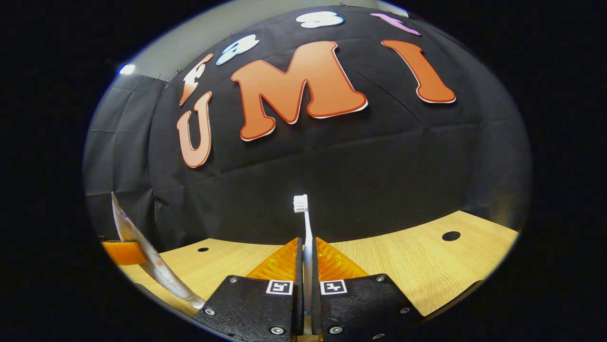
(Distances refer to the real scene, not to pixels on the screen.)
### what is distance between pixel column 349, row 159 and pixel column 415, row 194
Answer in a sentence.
The Euclidean distance from pixel column 349, row 159 to pixel column 415, row 194 measures 21.1 centimetres.

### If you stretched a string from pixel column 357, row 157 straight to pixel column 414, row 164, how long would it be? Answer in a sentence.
The vector from pixel column 357, row 157 to pixel column 414, row 164 has a length of 15.2 centimetres.

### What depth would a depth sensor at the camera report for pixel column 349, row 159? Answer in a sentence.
The distance between the camera and pixel column 349, row 159 comes out to 34.9 centimetres.

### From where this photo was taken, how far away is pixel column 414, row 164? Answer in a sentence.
In this image, the depth of pixel column 414, row 164 is roughly 30.7 centimetres.

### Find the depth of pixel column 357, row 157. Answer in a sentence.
Seen from the camera, pixel column 357, row 157 lies at a depth of 34.3 centimetres.

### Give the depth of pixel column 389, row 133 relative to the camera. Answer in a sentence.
Pixel column 389, row 133 has a depth from the camera of 31.0 centimetres.

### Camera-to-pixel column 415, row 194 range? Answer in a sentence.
In camera coordinates, pixel column 415, row 194 has a depth of 31.8 centimetres.

